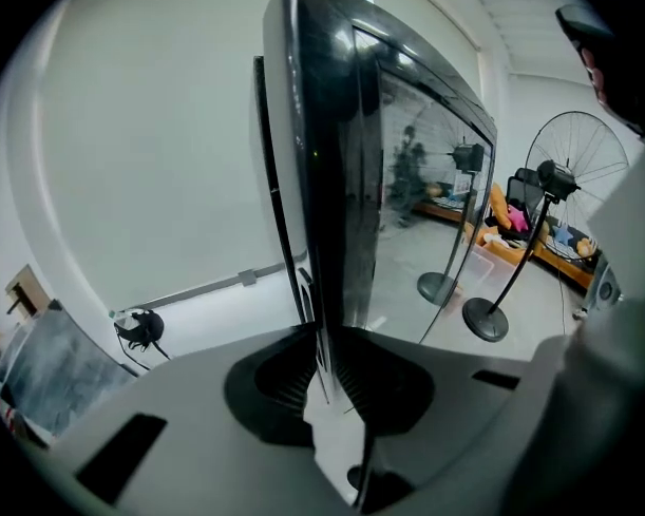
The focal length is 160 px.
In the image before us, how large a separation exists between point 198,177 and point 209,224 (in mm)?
193

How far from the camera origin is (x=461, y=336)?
2.645 ft

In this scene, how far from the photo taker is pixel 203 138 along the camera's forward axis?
0.410 metres

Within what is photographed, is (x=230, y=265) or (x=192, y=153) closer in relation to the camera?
(x=192, y=153)

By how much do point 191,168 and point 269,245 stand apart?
18.80 inches

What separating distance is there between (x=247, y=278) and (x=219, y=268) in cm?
15.5

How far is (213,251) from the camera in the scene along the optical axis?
0.655 metres

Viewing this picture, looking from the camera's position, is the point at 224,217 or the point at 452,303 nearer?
the point at 224,217

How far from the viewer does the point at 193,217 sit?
1.756 ft

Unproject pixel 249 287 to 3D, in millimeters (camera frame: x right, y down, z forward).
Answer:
(-389, 160, 802)

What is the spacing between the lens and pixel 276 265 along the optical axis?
0.854m

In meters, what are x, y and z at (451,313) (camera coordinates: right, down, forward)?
(0.944, 0.424, 0.946)

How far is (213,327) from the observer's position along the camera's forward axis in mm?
633

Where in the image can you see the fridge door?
[339, 195]

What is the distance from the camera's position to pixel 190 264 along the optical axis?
2.069 feet

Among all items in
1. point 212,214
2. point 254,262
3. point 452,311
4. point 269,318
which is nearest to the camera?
point 212,214

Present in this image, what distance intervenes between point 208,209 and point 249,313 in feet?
1.627

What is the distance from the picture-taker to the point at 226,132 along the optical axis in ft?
1.431
